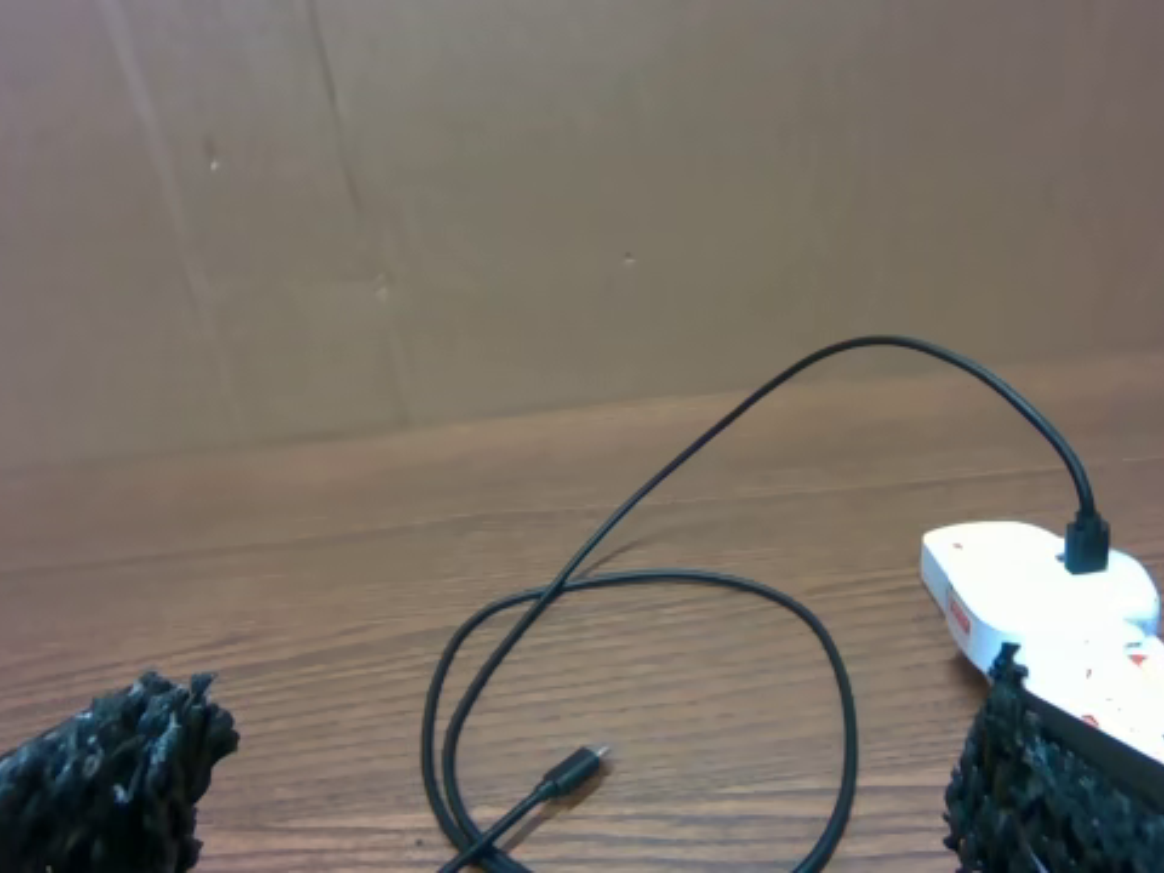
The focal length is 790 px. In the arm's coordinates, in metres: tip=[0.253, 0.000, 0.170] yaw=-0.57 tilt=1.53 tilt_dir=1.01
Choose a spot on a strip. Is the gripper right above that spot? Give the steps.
Strip: pixel (1060, 597)
Spot straight below the gripper: below the picture
Error right in the picture ≈ 0.157 m
Error up in the picture ≈ 0.165 m
Picture right, in the arm's axes = (cos(yaw), sin(yaw)) = (cos(-0.57), sin(-0.57)) = (0.842, -0.540)
Picture up, in the arm's axes = (-sin(yaw), cos(yaw)) = (0.540, 0.842)
Move = error right × picture right + error up × picture up = 0.157 × (0.842, -0.540) + 0.165 × (0.540, 0.842) = (0.221, 0.054) m
Target = tip + move = (0.253, 0.000) + (0.221, 0.054) = (0.474, 0.054) m
Distance to move = √(0.221² + 0.054²) = 0.228 m
Lined up (within 0.02 m)? 0.228 ≥ 0.02, so no
